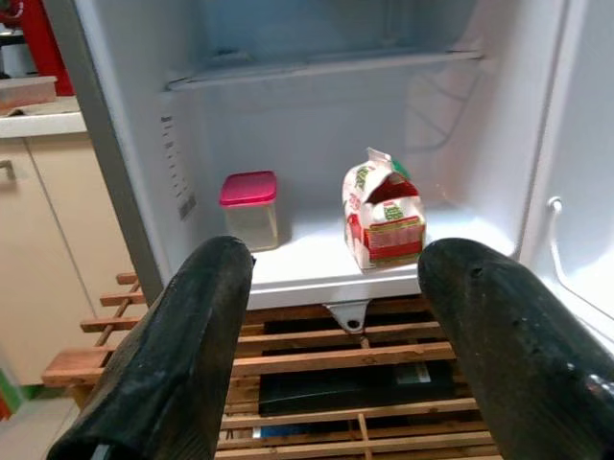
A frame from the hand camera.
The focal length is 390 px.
Operator: gripper aperture needed for the carton?
a) 5.7 inches b) 1.6 inches c) 3.0 inches
Robot: c) 3.0 inches
Operator: Can you tell how far the carton is from the camera?
a) 13.9 inches b) 8.3 inches
Robot: a) 13.9 inches
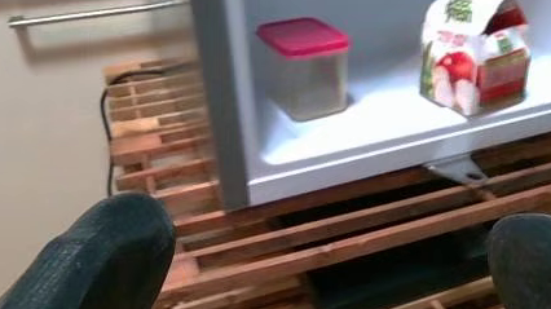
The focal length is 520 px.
Operator: gripper aperture needed for the tub?
a) 1.7 inches b) 5.0 inches c) 2.9 inches d) 8.6 inches
Robot: c) 2.9 inches
Operator: Can you tell how far the tub is from the camera?
a) 25.1 inches b) 17.0 inches
Robot: b) 17.0 inches
